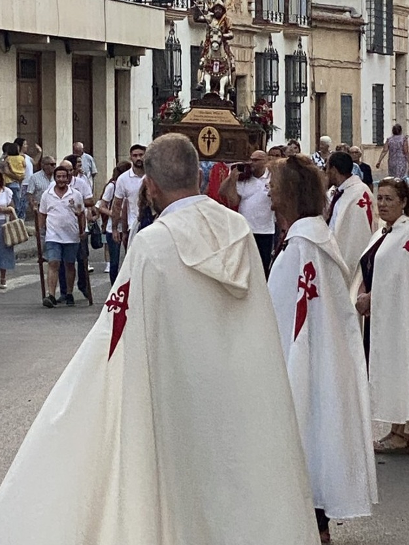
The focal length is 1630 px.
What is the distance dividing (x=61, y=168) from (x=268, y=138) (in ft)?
30.1

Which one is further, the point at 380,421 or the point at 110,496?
the point at 380,421

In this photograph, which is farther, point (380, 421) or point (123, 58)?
point (123, 58)

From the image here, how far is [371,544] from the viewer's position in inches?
297

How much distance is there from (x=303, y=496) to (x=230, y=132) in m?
20.0

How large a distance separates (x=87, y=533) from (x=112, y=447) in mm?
290

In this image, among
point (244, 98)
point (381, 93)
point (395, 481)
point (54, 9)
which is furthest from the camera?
point (381, 93)

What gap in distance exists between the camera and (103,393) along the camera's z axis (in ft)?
18.0

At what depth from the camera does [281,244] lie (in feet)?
25.2

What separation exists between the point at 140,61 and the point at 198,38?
3474 millimetres

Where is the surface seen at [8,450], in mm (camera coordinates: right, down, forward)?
(-1155, 1046, 9629)

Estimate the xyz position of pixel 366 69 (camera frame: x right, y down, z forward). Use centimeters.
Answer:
(516, -645, 5146)

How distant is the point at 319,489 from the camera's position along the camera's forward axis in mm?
7374

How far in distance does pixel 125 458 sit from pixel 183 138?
1100 mm

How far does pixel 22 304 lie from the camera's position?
18.9 metres

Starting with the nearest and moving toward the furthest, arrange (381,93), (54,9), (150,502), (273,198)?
(150,502)
(273,198)
(54,9)
(381,93)

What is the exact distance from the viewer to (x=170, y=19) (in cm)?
3713

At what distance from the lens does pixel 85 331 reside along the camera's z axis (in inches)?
632

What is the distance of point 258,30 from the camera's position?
137 ft

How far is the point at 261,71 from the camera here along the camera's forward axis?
43096 mm

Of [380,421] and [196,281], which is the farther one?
[380,421]

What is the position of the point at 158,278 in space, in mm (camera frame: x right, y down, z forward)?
(-154, 18, 5428)

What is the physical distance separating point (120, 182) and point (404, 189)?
962cm
